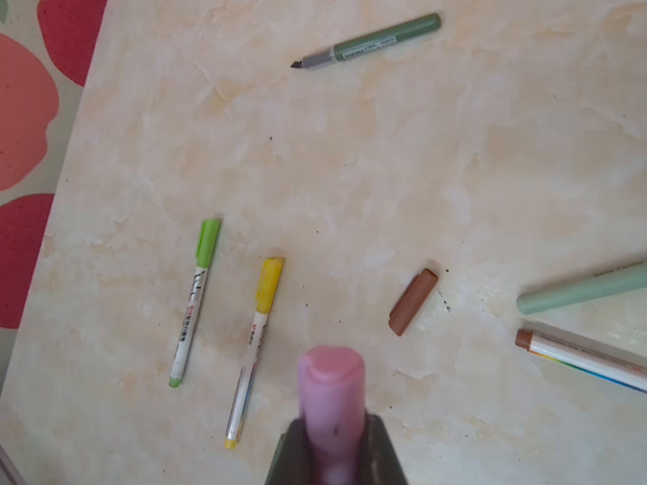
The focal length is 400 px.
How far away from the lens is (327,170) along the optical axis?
303mm

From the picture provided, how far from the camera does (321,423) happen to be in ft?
0.275

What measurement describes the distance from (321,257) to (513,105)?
160 millimetres

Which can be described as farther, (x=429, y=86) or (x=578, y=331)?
(x=429, y=86)

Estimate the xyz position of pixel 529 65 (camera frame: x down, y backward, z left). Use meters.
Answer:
(-0.100, -0.230, -0.124)

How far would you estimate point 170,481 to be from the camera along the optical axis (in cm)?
36.4

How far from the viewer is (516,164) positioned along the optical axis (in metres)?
0.231

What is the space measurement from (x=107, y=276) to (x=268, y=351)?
0.232 m

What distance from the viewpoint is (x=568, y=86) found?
0.219 m

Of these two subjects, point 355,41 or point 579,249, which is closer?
point 579,249

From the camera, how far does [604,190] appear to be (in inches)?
8.16

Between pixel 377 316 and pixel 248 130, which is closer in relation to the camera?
pixel 377 316

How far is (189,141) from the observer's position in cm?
39.2

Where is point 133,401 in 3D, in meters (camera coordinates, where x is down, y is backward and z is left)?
(0.141, -0.400, 0.181)

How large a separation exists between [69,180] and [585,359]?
560mm

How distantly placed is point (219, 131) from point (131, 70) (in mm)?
179

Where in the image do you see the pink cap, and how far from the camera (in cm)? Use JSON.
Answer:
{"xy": [331, 386], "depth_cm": 8.1}

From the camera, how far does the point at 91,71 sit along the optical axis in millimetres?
507
